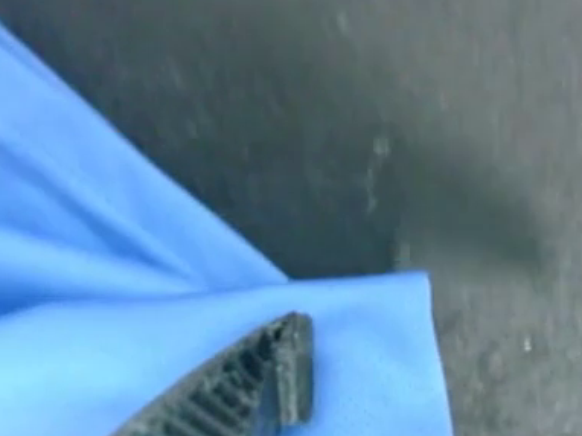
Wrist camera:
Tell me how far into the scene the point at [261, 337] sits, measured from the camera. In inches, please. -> 4.6 in
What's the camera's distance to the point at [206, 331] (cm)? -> 12.5 cm
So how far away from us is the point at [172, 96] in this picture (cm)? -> 15.4 cm
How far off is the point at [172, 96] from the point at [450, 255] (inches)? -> 2.7 in
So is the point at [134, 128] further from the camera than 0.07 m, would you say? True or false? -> true
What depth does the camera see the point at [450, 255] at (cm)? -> 14.7 cm
